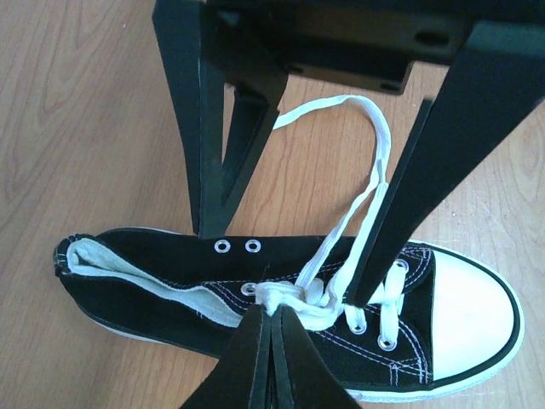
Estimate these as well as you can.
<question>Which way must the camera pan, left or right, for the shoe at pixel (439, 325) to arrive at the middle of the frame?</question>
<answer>Right.</answer>
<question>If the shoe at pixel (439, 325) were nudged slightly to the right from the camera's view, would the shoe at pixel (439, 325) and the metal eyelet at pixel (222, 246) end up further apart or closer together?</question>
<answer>Further apart.</answer>
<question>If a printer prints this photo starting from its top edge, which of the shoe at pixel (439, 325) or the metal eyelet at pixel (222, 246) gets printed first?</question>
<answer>The metal eyelet.</answer>
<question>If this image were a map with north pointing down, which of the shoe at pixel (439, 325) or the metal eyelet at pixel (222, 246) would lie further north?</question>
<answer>The shoe.</answer>
